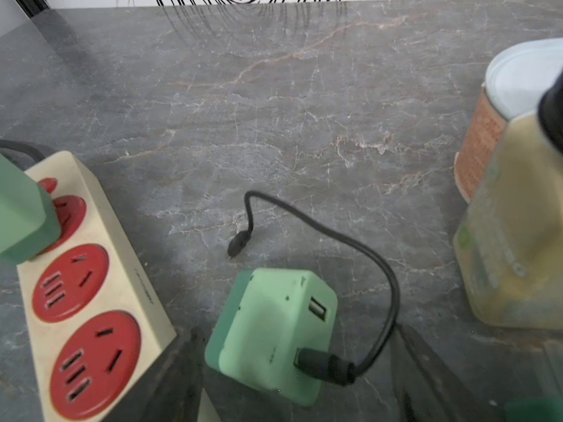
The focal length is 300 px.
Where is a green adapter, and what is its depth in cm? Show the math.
Location: (276, 318)
Edges: (223, 309), (328, 346)
Size in pixels = √((328 − 223)² + (346 − 309)²) = 111 px
Actual size ≈ 4.5 cm
Distance from the camera = focal length × actual size ÷ size in pixels = 300 × 4.5 ÷ 111 = 12.2 cm
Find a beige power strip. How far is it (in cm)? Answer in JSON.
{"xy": [96, 344], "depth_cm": 12.6}
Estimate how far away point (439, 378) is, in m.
0.069
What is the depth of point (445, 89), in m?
0.236
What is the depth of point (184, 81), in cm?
30.6
